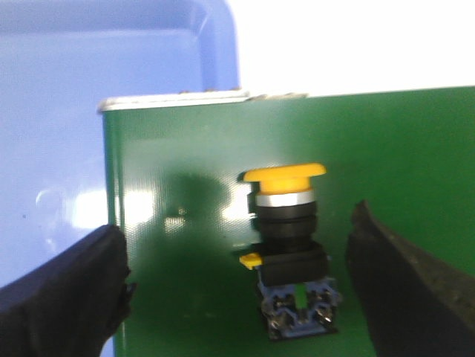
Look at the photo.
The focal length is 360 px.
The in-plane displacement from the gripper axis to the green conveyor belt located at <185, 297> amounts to 2.3 cm left and 4.6 cm down.
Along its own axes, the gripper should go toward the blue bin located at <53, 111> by 11.8 cm left and 2.0 cm up.
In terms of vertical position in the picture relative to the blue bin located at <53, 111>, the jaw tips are further down.
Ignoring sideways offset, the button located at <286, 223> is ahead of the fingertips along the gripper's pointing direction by 4.2 cm.
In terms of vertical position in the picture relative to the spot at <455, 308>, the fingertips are further up.
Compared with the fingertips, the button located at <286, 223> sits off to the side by 2.2 cm right.
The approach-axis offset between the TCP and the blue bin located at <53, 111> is 14.0 cm.
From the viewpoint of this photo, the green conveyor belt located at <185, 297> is 17.0 cm away.
